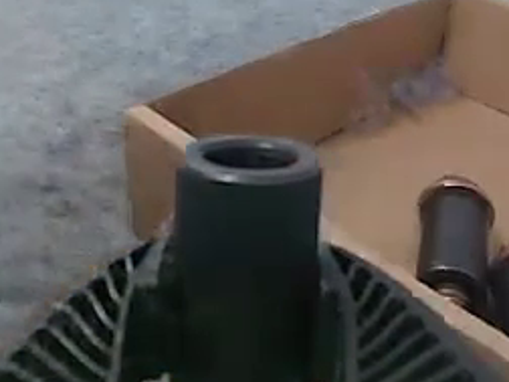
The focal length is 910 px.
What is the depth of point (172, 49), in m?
0.393
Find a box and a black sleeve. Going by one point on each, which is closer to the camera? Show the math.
Box: pixel (283, 93), depth ≈ 31.1 cm
Black sleeve: pixel (245, 255), depth ≈ 11.3 cm
Depths: 11.3 < 31.1
Answer: black sleeve
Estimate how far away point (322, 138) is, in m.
0.332
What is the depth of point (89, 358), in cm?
9.8
